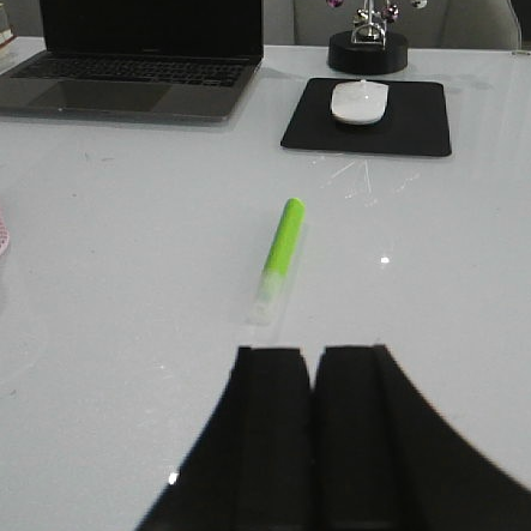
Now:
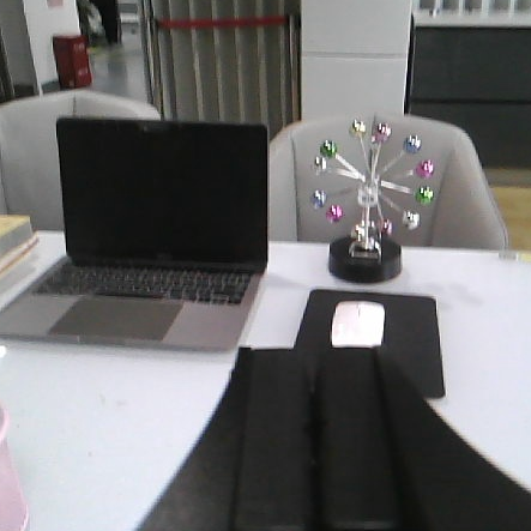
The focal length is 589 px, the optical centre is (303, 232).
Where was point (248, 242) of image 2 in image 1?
[241, 37]
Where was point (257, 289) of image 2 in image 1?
[251, 76]
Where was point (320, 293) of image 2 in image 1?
[319, 80]
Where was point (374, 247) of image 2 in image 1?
[378, 33]
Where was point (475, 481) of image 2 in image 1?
on the gripper
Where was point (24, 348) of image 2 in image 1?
[4, 119]
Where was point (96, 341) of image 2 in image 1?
[79, 113]
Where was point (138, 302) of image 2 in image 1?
[123, 84]
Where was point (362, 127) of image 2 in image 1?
out of view
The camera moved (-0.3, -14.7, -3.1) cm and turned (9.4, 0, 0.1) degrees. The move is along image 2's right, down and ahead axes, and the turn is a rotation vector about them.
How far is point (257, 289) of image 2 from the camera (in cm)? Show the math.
In image 1: (251, 76)
Lens distortion: small
Without the rotation = (251, 76) rotated by (-9.4, 0, -0.1) degrees = (252, 176)
Disparity in y = 176 - 289 = -113 px
Pixels from centre = 176 - 232 = -56 px
Depth = (focal length * move down - pixels from centre * move ahead) / disparity = (589 * (-14.7) - (-56) * (-3.1)) / (-113) = (-8658.3 - 173.6) / (-113) = -8831.9 / (-113) = 78.2 cm
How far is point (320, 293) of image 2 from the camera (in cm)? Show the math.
In image 1: (319, 80)
Lens distortion: small
Without the rotation = (319, 80) rotated by (-9.4, 0, -0.1) degrees = (318, 180)
Disparity in y = 180 - 293 = -113 px
Pixels from centre = 180 - 232 = -52 px
Depth = (focal length * move down - pixels from centre * move ahead) / disparity = (589 * (-14.7) - (-52) * (-3.1)) / (-113) = (-8658.3 - 161.2) / (-113) = -8819.5 / (-113) = 78.0 cm
